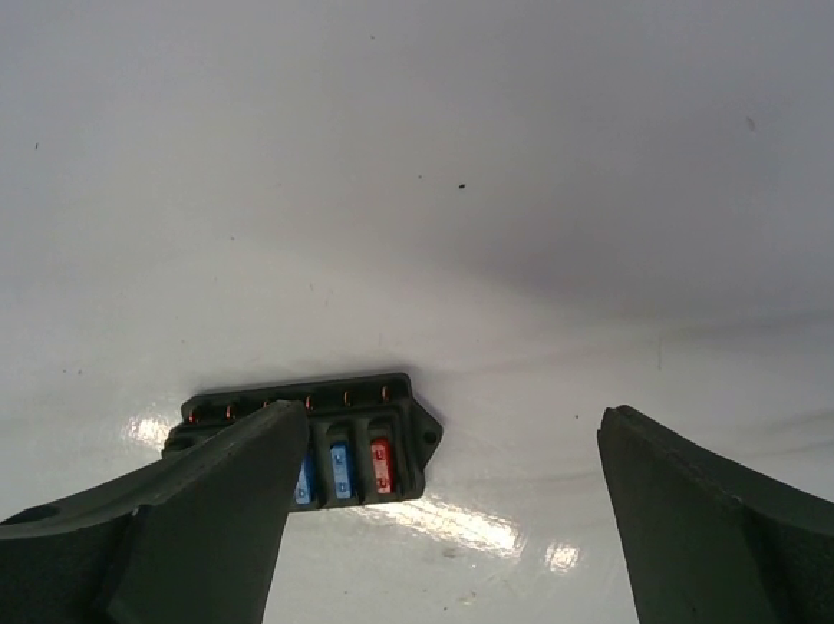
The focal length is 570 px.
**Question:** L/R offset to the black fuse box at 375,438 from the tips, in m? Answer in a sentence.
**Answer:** Centering the tool tip on the black fuse box at 375,438 calls for a sideways translation of 0.03 m left.

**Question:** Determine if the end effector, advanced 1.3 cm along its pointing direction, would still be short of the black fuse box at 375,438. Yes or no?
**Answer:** Yes

